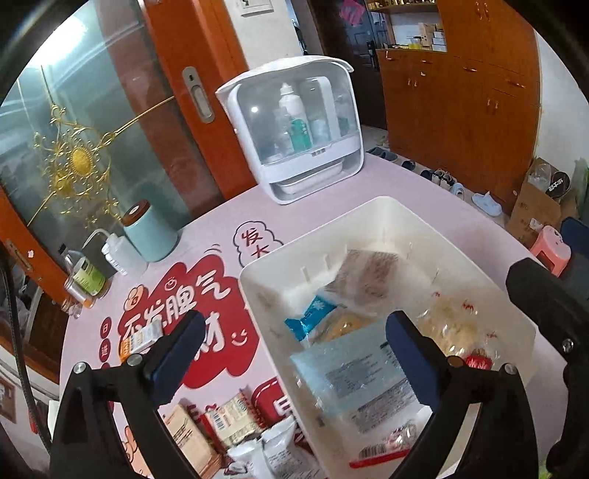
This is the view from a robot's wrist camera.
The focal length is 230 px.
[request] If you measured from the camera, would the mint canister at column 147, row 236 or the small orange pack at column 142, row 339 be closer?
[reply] The small orange pack is closer.
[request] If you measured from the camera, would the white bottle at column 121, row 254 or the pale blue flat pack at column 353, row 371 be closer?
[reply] The pale blue flat pack is closer.
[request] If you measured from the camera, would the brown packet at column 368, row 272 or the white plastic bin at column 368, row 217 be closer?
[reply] The brown packet is closer.
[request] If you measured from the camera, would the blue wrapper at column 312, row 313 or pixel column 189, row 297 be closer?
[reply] The blue wrapper at column 312, row 313 is closer.
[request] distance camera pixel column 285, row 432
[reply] Estimated at 17.8 centimeters.
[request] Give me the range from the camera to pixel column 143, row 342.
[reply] Roughly 32.4 centimeters from the viewpoint.
